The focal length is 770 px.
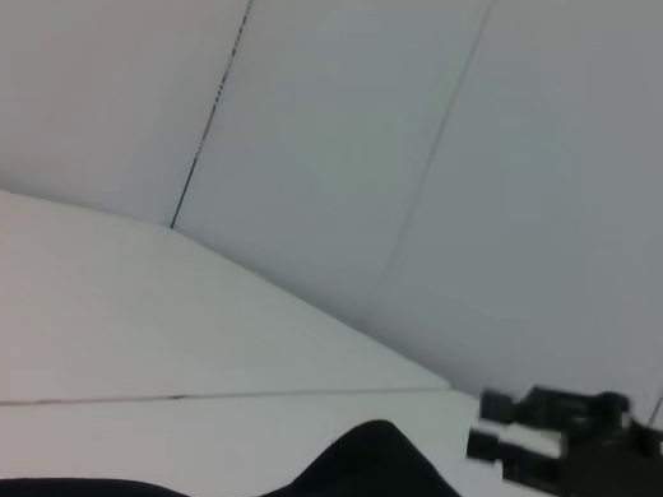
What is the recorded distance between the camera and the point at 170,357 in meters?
0.641

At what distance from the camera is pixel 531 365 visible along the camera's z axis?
91.6 cm

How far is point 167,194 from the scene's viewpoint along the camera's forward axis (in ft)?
3.951

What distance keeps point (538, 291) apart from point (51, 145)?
660 millimetres

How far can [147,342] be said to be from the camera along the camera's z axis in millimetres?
653

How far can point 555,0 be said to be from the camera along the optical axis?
952 mm

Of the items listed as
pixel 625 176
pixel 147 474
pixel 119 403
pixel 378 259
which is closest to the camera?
pixel 147 474

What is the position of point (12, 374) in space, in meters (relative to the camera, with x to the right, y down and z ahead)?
(-0.202, 0.080, 0.494)

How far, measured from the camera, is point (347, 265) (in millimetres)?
1062

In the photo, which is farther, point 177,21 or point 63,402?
point 177,21

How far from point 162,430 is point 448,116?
0.638 meters

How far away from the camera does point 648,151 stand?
877 millimetres

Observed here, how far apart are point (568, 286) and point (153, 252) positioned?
0.515 m

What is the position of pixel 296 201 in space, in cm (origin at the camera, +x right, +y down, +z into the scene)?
(-5.1, -6.7, 111.6)

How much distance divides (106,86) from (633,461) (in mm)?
860

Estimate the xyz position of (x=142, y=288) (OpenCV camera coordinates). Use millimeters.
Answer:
(-199, 42, 816)

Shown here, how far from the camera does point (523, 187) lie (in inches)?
37.20

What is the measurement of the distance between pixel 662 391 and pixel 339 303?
1.367ft

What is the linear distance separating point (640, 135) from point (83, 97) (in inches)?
27.85

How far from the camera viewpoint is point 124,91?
109.3cm

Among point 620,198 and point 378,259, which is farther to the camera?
point 378,259

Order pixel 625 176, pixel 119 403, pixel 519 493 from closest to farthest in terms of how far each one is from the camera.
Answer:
pixel 119 403
pixel 519 493
pixel 625 176
